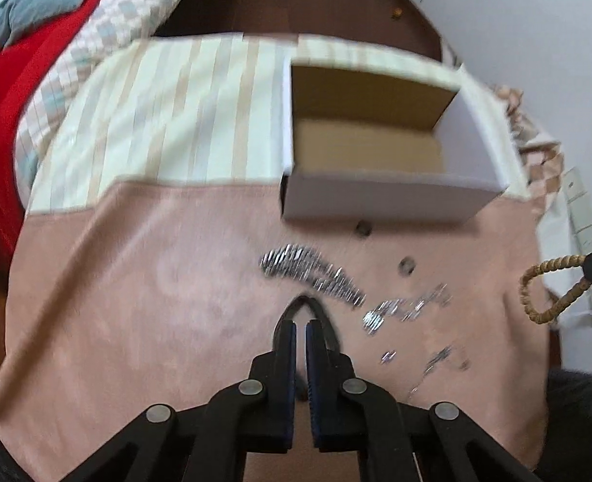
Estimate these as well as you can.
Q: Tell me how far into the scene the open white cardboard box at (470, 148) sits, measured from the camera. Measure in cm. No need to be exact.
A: 24 centimetres.
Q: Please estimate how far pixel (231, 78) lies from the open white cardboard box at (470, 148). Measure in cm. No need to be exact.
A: 26 centimetres.
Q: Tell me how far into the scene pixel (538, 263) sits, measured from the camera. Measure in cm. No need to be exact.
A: 26 centimetres.
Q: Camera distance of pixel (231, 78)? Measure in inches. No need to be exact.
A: 12 inches.
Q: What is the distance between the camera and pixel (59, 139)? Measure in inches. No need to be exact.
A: 10 inches.
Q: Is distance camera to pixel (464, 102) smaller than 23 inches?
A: Yes.
